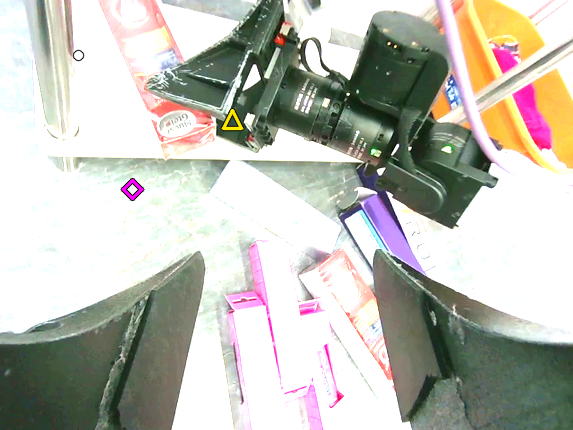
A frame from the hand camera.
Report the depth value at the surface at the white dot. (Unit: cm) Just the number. 34.7
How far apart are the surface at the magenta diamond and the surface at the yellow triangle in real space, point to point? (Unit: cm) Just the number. 14.0
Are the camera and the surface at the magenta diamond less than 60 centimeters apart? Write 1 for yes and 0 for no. 1
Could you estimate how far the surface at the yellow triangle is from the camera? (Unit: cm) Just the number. 36.3
